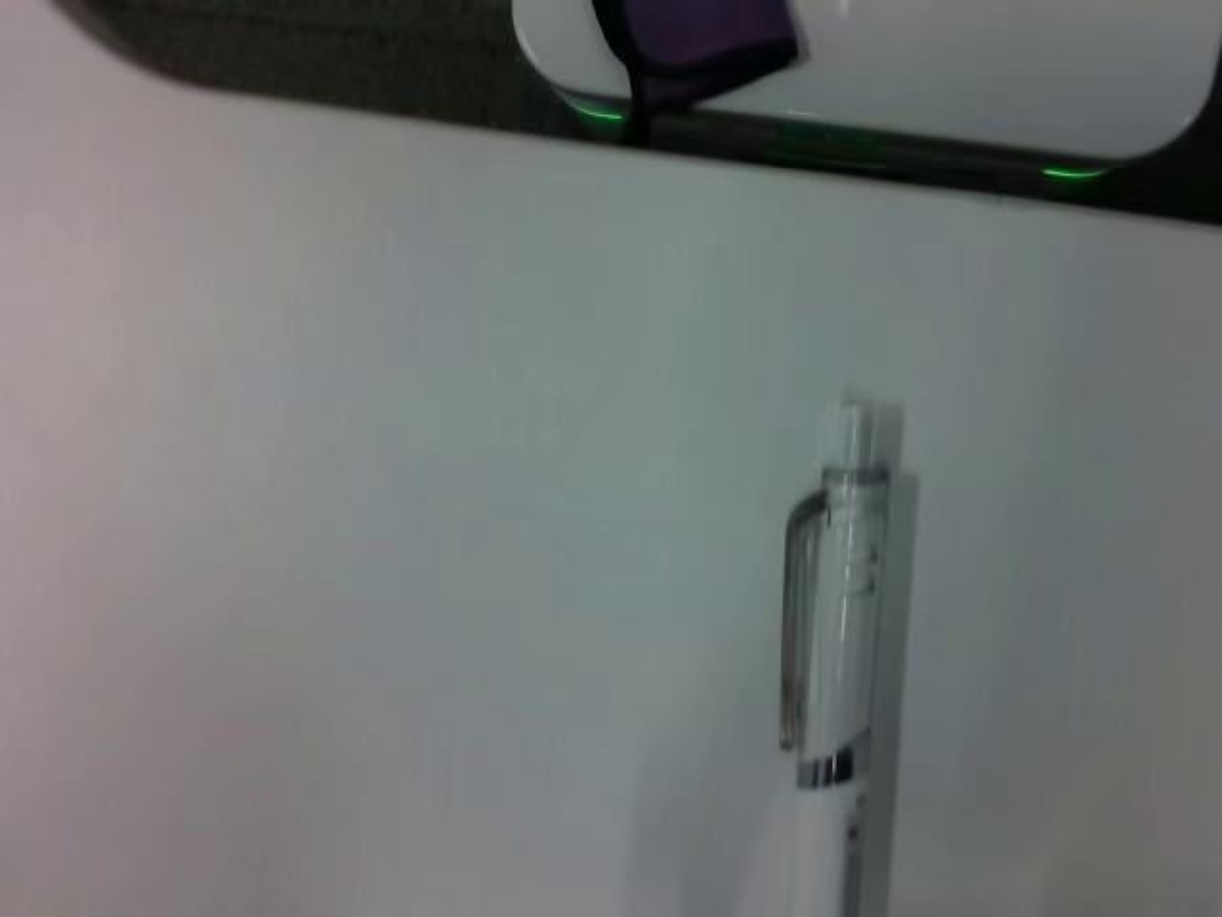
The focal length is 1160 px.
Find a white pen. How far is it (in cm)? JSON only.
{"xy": [837, 526], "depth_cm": 19.3}
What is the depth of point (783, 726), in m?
0.20
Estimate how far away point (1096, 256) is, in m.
0.19
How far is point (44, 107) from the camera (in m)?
0.21
